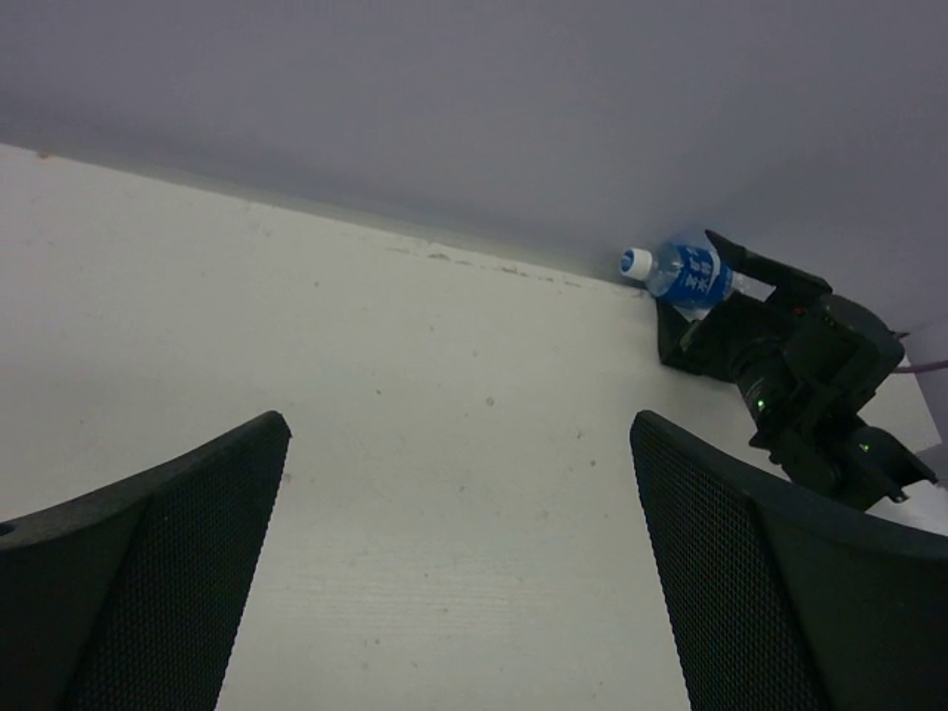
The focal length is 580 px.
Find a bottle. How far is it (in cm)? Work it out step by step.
Location: (686, 274)
Endpoints: (621, 264), (732, 284)
Size in the image = √((732 − 621)² + (284 − 264)²) = 113 px
Real size ≈ 12.2 cm
Depth = focal length × real size / size in the image = 580 × 12.2 / 113 = 62.6 cm
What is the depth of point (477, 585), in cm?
43.1
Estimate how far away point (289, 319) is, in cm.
46.9
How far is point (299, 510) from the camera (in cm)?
40.7
